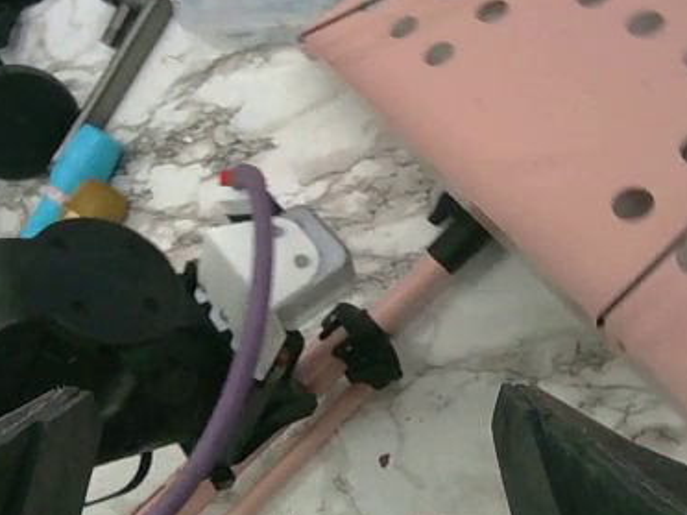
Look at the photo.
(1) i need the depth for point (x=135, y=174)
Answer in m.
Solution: 0.631 m
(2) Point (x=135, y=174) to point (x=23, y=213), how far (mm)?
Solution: 137 mm
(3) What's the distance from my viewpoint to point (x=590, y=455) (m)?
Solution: 0.102 m
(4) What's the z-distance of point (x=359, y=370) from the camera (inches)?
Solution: 17.4 in
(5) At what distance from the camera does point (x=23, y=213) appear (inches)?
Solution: 26.9 in
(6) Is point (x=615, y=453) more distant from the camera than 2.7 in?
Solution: yep
